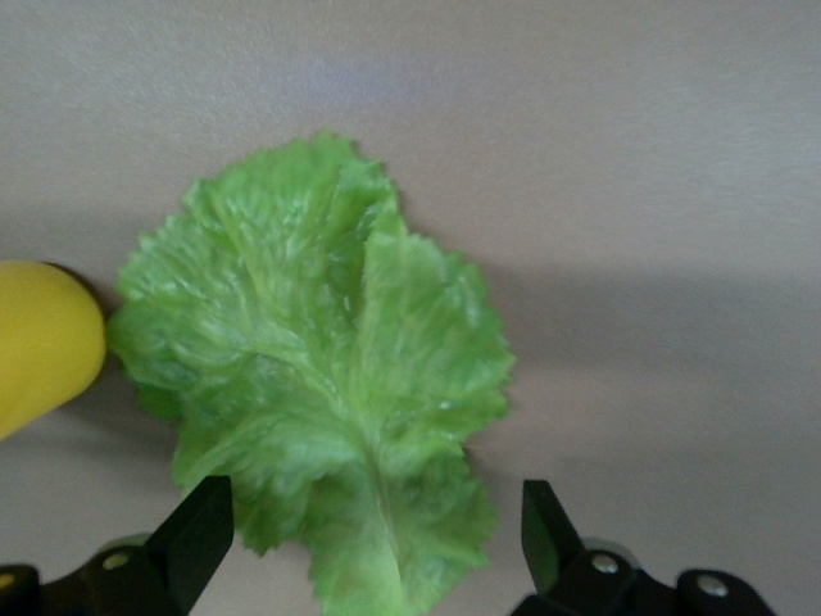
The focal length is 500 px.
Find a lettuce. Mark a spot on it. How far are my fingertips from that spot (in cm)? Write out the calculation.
Where the fingertips would meet: pixel (381, 490), depth ~ 16.4 cm
Lettuce: pixel (323, 356), depth ~ 15.0 cm
Forward = object depth - fingertip depth = 15.0 - 16.4 = -1.4 cm
Right of the fingertips ~ -1.6 cm
Down from the fingertips ~ -4.6 cm
Straight-line distance = sqrt(forward**2 + right**2 + down**2) = sqrt((-1.4)**2 + (-1.6)**2 + (-4.6)**2) = 5.1 cm
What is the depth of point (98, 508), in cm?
17.8
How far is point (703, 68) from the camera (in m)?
0.145
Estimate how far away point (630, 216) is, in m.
0.154
